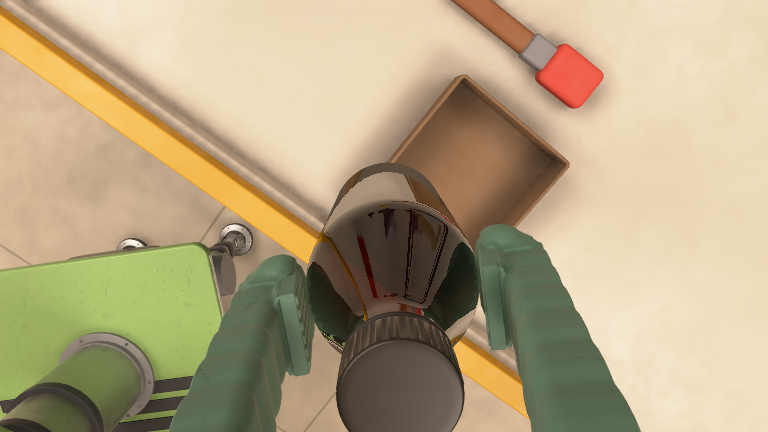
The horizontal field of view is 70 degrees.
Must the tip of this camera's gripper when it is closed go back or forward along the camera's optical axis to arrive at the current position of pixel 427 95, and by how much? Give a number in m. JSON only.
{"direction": "forward", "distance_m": 0.382}

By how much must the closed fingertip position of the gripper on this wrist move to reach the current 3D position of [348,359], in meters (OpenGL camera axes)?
(-0.013, -0.007, 0.088)

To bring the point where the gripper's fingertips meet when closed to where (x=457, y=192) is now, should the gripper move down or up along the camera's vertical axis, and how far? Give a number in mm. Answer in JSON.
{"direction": "up", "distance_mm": 58}

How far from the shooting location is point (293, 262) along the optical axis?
0.224 m

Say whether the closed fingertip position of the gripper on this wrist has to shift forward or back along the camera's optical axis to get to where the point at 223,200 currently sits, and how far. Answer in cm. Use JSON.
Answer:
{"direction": "forward", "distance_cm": 35.0}

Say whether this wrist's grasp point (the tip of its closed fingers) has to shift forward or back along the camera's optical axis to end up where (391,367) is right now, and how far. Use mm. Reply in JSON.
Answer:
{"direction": "back", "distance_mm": 91}

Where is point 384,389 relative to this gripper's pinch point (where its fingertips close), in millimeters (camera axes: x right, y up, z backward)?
(-4, -14, 90)

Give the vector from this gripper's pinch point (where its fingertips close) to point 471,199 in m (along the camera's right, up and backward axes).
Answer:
(0.098, 0.050, -0.402)

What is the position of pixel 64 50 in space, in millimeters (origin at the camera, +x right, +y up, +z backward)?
(-340, 176, -581)

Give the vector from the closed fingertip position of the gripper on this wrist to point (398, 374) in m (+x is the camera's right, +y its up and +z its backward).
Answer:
(0.000, -0.010, 0.091)

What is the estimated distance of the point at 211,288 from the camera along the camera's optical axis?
1.083 m

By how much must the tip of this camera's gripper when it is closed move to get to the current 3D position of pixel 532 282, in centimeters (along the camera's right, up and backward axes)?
(4.4, 0.9, 5.4)

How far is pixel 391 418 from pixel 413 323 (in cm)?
2.5

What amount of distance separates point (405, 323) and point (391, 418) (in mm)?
25

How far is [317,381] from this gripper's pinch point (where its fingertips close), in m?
1.548

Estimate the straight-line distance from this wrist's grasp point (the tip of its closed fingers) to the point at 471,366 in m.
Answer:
0.420

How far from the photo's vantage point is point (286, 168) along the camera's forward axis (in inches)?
24.95

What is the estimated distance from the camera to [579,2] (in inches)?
23.24

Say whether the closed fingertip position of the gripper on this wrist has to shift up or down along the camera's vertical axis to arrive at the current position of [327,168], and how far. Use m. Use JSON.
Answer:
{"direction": "up", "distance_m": 0.086}

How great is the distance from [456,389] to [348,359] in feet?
0.096
